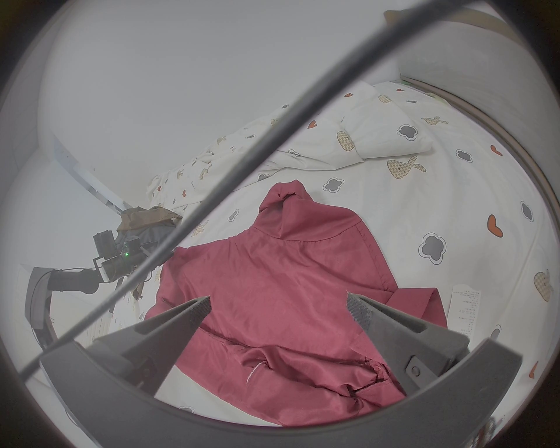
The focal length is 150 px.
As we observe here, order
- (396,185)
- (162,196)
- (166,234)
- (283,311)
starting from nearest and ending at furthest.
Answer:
(283,311)
(396,185)
(166,234)
(162,196)

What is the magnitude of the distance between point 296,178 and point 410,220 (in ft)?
0.928

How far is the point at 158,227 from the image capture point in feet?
1.775

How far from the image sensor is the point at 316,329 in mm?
172

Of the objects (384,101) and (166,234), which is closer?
(384,101)

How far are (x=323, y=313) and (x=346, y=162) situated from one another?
0.307 m

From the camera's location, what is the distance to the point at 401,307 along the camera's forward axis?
0.436 feet

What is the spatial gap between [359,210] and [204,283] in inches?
14.44

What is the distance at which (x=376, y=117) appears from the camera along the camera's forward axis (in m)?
0.282

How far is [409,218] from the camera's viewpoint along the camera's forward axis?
0.659 ft

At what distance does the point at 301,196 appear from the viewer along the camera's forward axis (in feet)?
0.843

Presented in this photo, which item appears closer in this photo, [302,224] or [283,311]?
[283,311]

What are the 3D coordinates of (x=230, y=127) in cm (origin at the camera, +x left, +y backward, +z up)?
(31.0, -83.0, 61.5)

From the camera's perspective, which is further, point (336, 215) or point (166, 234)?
point (166, 234)

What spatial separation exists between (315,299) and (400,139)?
1.126ft

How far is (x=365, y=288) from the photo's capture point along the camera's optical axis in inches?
7.04

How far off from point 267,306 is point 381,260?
189 millimetres

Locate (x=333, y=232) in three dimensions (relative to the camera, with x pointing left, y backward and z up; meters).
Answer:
(-0.091, -0.246, -0.013)

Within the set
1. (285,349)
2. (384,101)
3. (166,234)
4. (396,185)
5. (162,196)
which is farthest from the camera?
(162,196)

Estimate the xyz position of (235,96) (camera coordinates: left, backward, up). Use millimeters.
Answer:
(250, -674, 722)

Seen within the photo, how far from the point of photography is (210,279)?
0.320 meters

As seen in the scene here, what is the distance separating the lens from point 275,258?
0.891 feet

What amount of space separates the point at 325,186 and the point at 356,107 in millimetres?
275
